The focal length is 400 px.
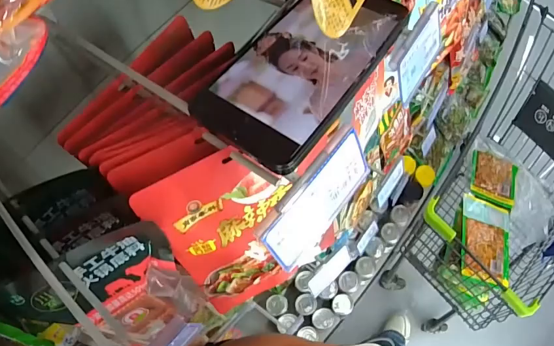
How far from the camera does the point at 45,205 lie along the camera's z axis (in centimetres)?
28.2

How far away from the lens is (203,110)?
235 millimetres

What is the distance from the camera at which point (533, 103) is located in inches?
38.17

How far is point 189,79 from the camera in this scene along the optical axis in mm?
301

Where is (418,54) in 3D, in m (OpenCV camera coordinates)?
(0.108, -0.082, 0.276)

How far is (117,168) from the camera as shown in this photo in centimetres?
27.5

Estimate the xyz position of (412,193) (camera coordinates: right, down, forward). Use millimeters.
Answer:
(444, 68, 1260)

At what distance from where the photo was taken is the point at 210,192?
28.9 cm

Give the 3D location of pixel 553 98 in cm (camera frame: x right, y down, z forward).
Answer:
(77.3, -17.7, 89.6)

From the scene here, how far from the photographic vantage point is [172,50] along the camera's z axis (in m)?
0.32

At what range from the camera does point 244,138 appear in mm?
223

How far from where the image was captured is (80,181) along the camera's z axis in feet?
0.96
